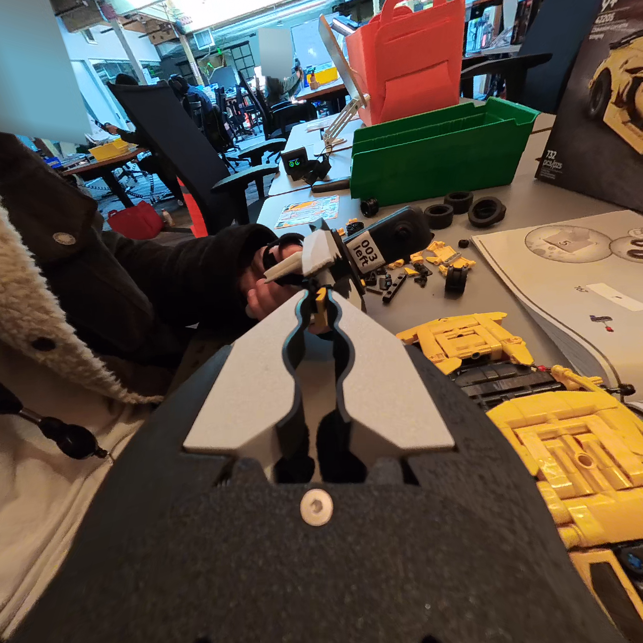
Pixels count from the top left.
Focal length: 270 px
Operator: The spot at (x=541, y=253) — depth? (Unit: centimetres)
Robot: 32.6 centimetres
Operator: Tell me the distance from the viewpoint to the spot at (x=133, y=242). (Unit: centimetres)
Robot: 37.5 centimetres
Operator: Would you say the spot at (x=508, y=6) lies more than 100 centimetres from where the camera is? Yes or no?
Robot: Yes
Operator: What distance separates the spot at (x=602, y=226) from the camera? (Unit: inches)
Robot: 13.3 inches
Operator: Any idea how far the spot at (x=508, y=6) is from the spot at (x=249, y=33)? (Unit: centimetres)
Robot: 439.2 centimetres
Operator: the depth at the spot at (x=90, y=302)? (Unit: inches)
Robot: 10.7 inches
